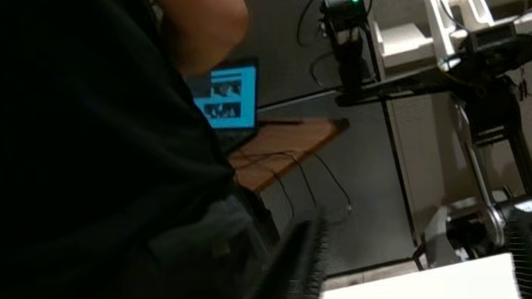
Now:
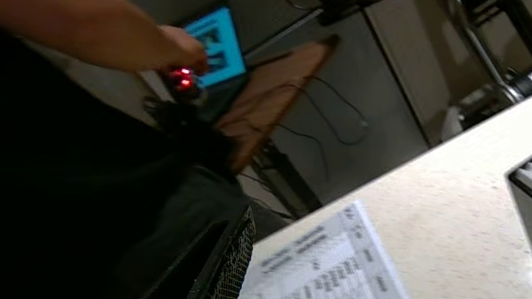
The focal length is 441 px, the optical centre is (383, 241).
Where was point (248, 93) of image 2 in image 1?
[250, 148]
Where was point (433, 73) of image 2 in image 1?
[434, 170]
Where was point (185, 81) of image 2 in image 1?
hidden
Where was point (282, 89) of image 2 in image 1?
[280, 156]
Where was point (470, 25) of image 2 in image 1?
[472, 144]
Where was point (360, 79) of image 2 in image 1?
[365, 156]
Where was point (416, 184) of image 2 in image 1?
out of view
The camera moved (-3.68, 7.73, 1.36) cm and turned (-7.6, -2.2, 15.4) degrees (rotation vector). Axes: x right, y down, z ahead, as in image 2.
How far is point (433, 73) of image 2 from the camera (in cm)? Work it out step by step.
Same point in image 1: (434, 170)
Lens distortion: small
Without the rotation = (434, 170) rotated by (7.6, 2.2, -15.4) degrees = (423, 95)
Shift in y = 95 − 73 = 22 px
Pixels from centre = 95 − 241 = -146 px
Depth = (focal length × move down − pixels from centre × move ahead) ÷ shift = (441 × 7.73 − (-146) × 1.36) ÷ 22 = (3408.93 − (-198.56)) ÷ 22 = 3607.49 ÷ 22 = 164.0 cm
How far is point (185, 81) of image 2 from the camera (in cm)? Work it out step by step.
Same point in image 1: hidden, so can't triangulate
Estimated depth ≈ 79.1 cm
